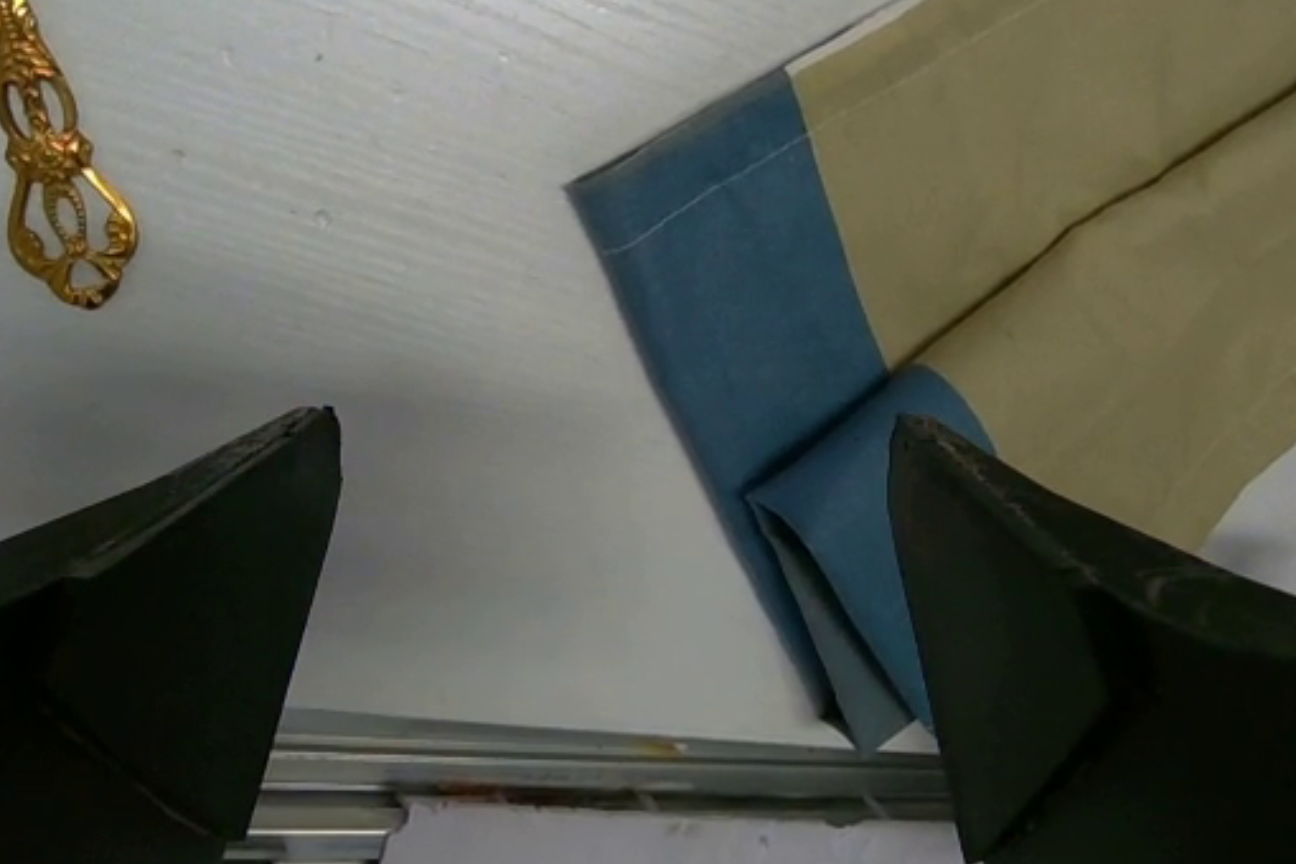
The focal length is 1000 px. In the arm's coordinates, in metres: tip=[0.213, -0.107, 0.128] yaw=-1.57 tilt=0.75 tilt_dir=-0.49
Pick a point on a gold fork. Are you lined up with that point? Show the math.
Gold fork: pixel (49, 153)
Going straight down, the gripper lands at: (442, 289)
Error right in the picture ≈ -0.084 m
Error up in the picture ≈ 0.036 m
Picture right, in the arm's axes = (cos(yaw), sin(yaw)) = (cos(-1.57), sin(-1.57)) = (0.001, -1.000)
Picture up, in the arm's axes = (-sin(yaw), cos(yaw)) = (1.000, 0.001)
Move = error right × picture right + error up × picture up = -0.084 × (0.001, -1.000) + 0.036 × (1.000, 0.001) = (0.036, 0.084) m
Goal = tip + move = (0.213, -0.107) + (0.036, 0.084) = (0.249, -0.023) m
Distance to move = √(0.036² + 0.084²) = 0.091 m
Lined up (within 0.02 m)? 0.091 ≥ 0.02, so no
